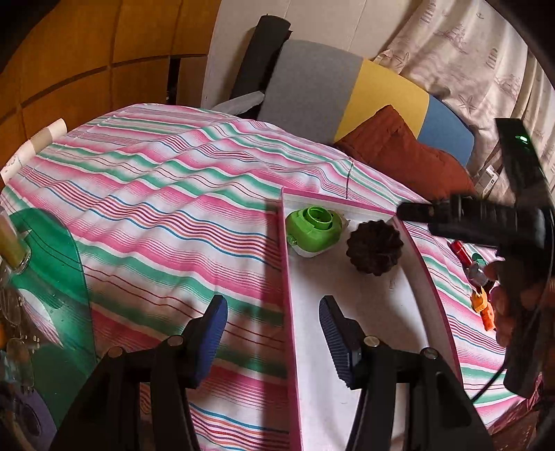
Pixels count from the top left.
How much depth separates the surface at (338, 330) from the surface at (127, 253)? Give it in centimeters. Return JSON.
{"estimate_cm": 9.1}
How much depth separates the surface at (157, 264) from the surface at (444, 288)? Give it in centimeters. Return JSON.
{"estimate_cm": 7.1}
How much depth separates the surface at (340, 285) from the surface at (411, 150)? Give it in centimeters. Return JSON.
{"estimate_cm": 27.8}
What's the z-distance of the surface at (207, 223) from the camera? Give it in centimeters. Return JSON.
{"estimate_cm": 22.9}
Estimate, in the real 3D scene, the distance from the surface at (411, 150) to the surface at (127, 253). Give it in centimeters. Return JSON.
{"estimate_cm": 69.3}
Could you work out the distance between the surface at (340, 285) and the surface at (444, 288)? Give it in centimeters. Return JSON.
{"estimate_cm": 20.7}
